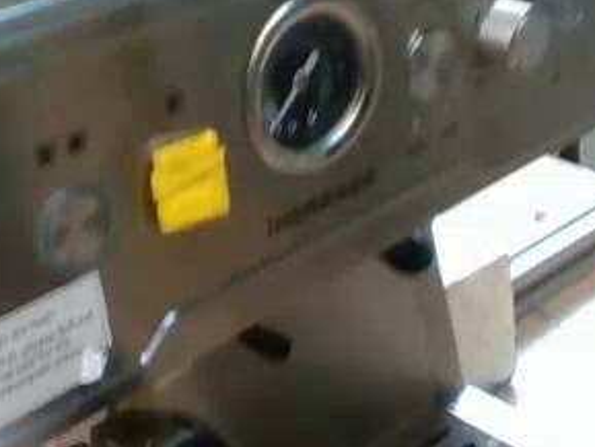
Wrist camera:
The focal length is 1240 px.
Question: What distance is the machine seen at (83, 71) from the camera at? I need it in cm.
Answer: 26.8

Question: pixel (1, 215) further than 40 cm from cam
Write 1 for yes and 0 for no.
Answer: 0

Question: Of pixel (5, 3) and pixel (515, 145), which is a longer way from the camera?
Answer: pixel (515, 145)

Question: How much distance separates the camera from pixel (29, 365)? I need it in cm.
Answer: 28.0

